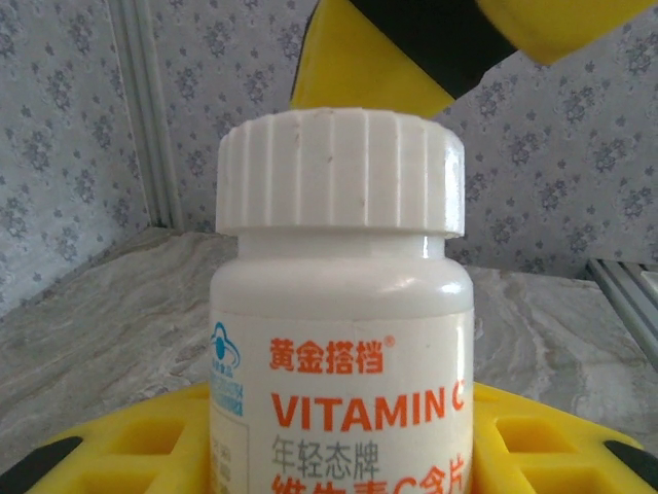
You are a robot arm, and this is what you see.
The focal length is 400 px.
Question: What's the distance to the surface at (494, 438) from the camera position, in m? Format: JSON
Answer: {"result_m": 0.065}

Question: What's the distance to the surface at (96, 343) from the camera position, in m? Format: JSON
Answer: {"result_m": 0.431}

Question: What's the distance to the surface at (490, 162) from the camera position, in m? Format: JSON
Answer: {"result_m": 0.600}

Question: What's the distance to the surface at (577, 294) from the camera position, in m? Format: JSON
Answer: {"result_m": 0.540}

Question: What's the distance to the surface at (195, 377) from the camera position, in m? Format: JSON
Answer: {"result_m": 0.393}

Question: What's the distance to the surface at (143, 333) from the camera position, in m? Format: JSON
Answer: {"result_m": 0.447}

